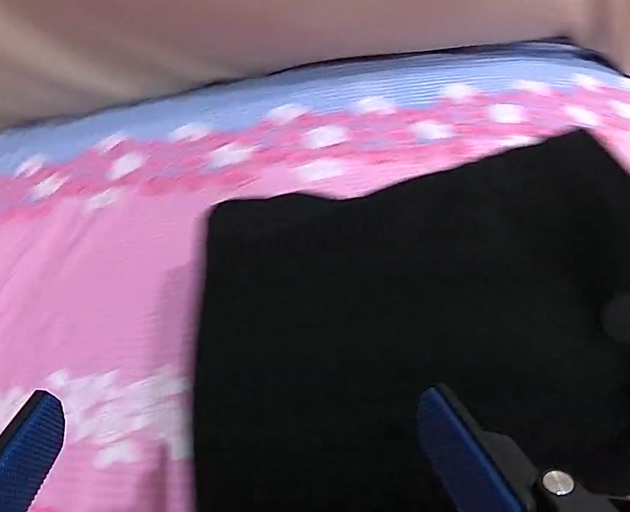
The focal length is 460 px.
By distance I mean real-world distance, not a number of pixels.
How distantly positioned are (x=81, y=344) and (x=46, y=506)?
4.40 inches

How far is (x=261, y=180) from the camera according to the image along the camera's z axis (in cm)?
38.5

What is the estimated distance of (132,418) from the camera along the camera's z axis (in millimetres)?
225

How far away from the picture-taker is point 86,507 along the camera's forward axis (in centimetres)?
18.4

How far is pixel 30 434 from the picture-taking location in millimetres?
84

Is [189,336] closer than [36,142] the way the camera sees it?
Yes

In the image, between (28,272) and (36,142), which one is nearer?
(28,272)

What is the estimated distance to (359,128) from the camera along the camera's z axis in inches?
17.28

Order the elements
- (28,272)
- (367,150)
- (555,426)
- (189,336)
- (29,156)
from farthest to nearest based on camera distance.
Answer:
(29,156)
(367,150)
(28,272)
(189,336)
(555,426)

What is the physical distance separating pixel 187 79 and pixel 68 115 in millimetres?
173

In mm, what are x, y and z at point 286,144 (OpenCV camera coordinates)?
(-26, -107, 427)

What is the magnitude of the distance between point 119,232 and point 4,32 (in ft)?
1.006

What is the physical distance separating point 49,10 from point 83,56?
7.5 centimetres

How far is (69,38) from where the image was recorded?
410 millimetres

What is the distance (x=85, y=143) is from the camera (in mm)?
470

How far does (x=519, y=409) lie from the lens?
0.596ft

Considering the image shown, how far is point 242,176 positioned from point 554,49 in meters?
0.486

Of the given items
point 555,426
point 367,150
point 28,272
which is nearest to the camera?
point 555,426

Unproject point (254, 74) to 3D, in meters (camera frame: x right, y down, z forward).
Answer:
(-0.067, -0.220, 0.515)

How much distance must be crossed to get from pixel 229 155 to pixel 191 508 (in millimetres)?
317

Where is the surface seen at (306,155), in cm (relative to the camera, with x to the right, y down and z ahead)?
(-0.6, -9.2, 41.0)

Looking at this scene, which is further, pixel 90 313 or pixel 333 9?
pixel 333 9

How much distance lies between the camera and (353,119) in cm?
45.2
